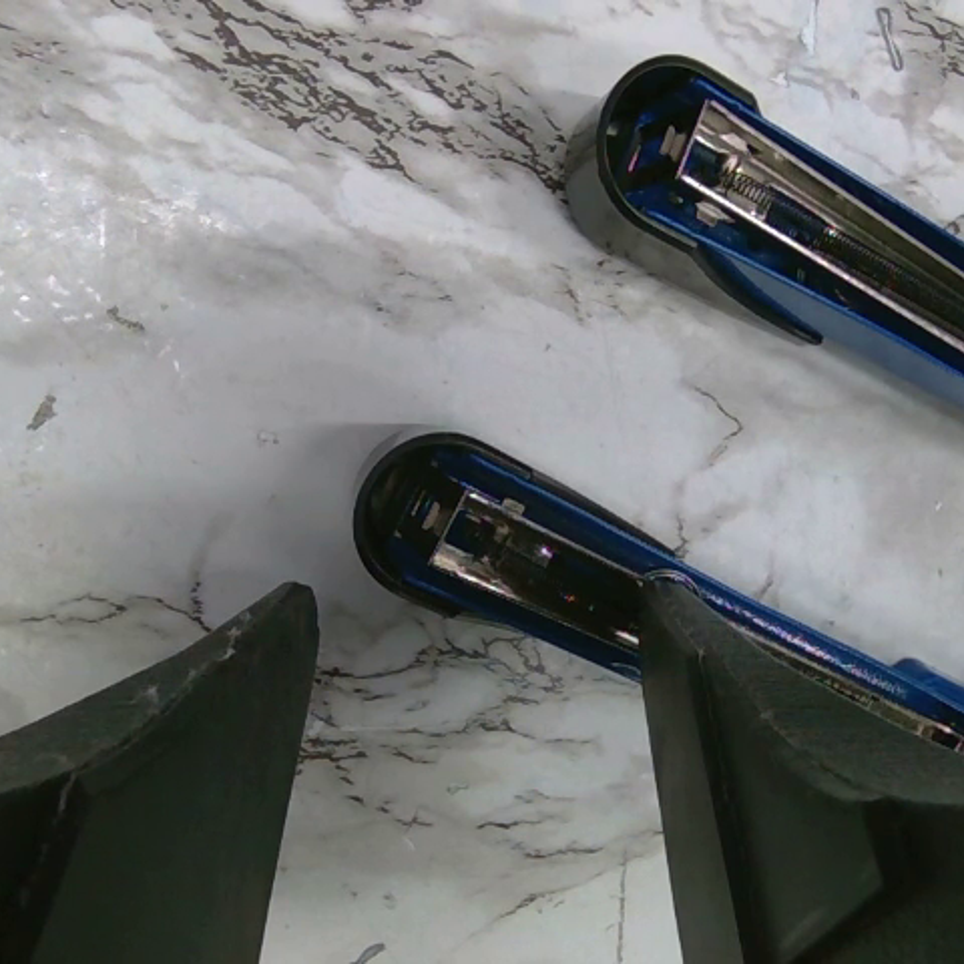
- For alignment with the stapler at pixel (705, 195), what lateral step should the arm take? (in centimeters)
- 3.7 centimeters to the right
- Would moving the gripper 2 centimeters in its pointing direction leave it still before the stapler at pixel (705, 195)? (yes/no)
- Yes
